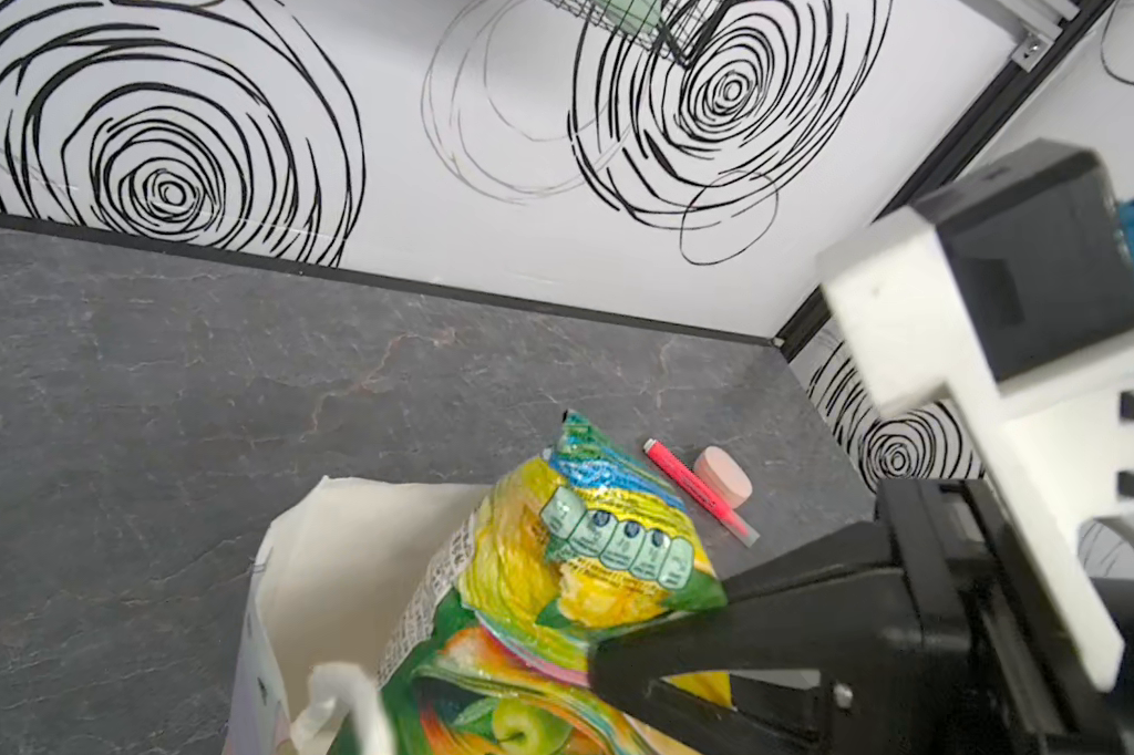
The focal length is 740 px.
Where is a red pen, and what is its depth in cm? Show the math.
Location: (719, 509)
Edge pixels: (646, 443), (755, 541)
Span in the image = √((755 − 646)² + (541 − 443)²) = 147 px
True span ≈ 13.5 cm
Distance = focal length × true span ÷ span in the image = 740 × 13.5 ÷ 147 = 68.0 cm
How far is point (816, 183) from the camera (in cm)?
83.2
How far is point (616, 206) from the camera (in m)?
0.76
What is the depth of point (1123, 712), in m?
0.15
